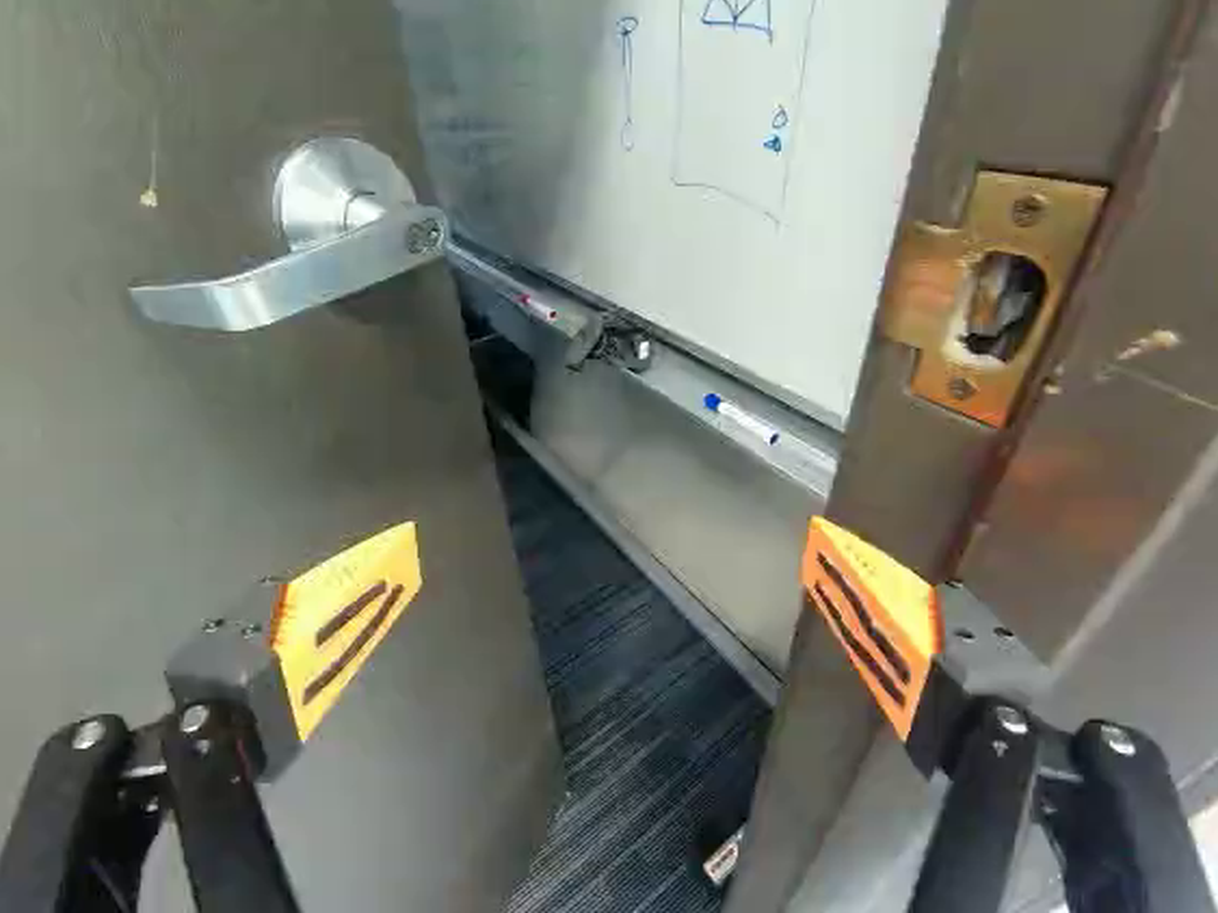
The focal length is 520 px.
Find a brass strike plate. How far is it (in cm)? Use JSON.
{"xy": [1037, 223], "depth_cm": 14.3}
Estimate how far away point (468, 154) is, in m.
1.136
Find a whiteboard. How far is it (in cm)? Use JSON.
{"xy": [734, 135], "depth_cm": 56.4}
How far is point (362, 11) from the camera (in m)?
0.296
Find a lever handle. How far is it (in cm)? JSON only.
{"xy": [247, 297], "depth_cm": 23.3}
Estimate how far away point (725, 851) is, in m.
0.779
